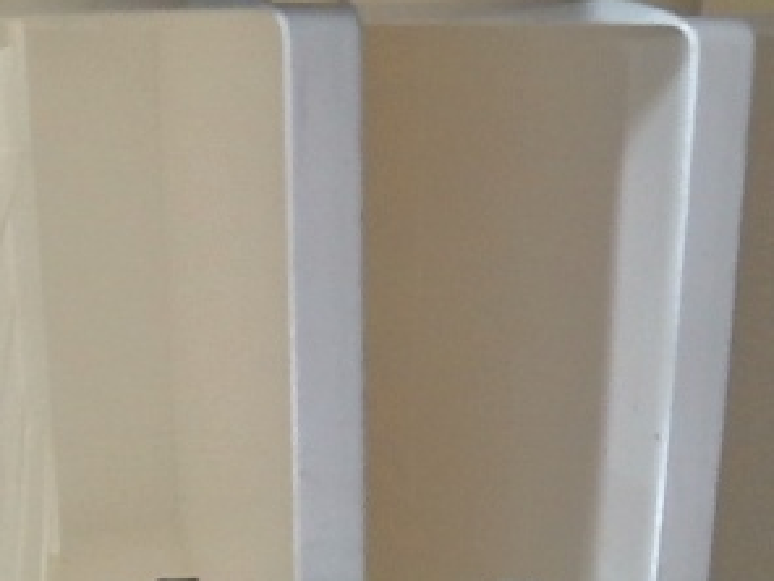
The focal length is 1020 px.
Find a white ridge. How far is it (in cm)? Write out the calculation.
Location: (325, 302)
Edge pixels: (291, 456), (364, 454)
Size in pixels = sqrt((364 - 291)^2 + (456 - 454)^2) = 73 px
Real size: about 1.2 cm
Depth = focal length * real size / size in pixels = 1020 * 1.2 / 73 = 16.8 cm
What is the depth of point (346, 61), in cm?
15.1
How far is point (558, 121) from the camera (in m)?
0.193
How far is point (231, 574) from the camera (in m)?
0.219
